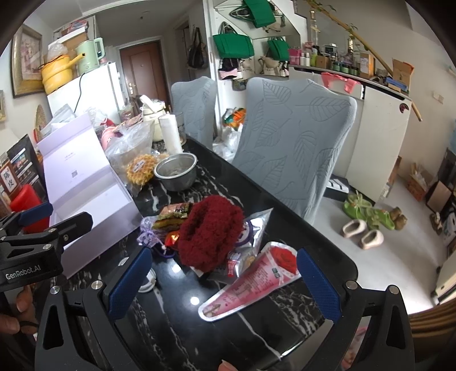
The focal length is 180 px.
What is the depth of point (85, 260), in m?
0.24
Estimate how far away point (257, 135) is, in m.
0.63
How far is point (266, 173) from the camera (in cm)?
60.8
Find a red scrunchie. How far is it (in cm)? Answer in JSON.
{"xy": [209, 233], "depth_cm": 19.4}
